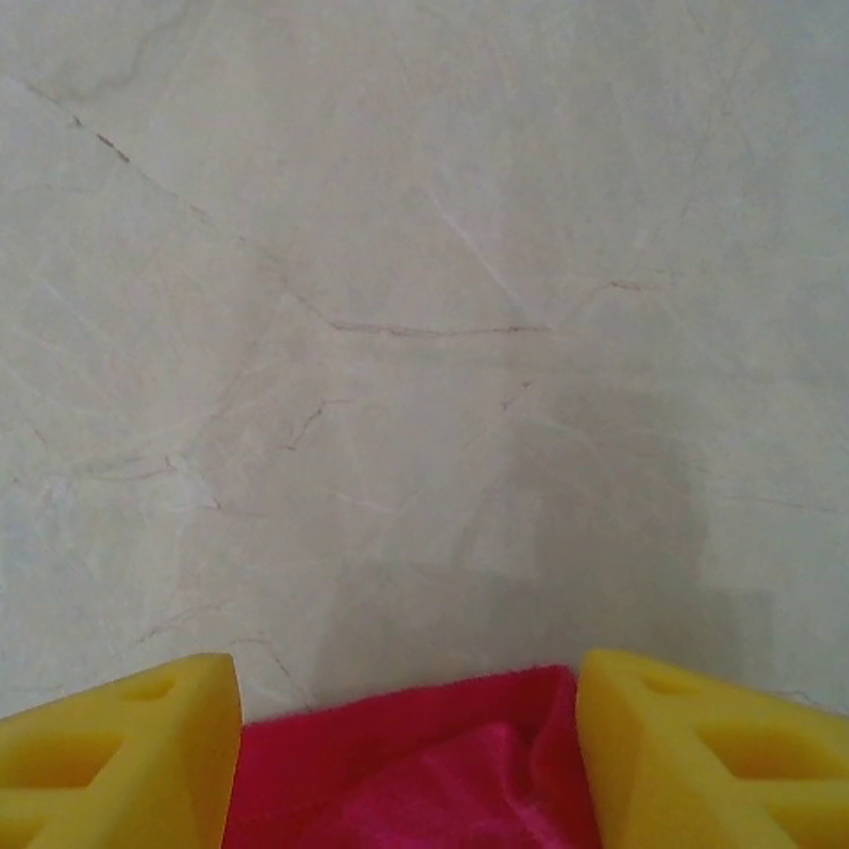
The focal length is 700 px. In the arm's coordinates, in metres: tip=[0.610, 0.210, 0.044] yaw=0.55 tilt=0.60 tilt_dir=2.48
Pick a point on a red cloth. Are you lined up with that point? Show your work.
Red cloth: pixel (467, 761)
Going straight down, the gripper lands at: (436, 655)
Gap right in the image ~ 0.005 m
Gap up in the image ~ -0.016 m
Image right, in the arm's axes = (cos(yaw), sin(yaw)) = (cos(0.55), sin(0.55)) = (0.853, 0.523)
Image up, in the arm's axes = (-sin(yaw), cos(yaw)) = (-0.523, 0.853)
Move = gap right * image right + gap up * image up = 0.005 * (0.853, 0.523) + (-0.016) * (-0.523, 0.853) = (0.013, -0.011) m
Target = tip + move = (0.610, 0.210) + (0.013, -0.011) = (0.623, 0.199) m
Length of the move = sqrt(0.013**2 + (-0.011)**2) = 0.017 m
Lined up (within 0.02 m)? 0.017 < 0.02, so yes
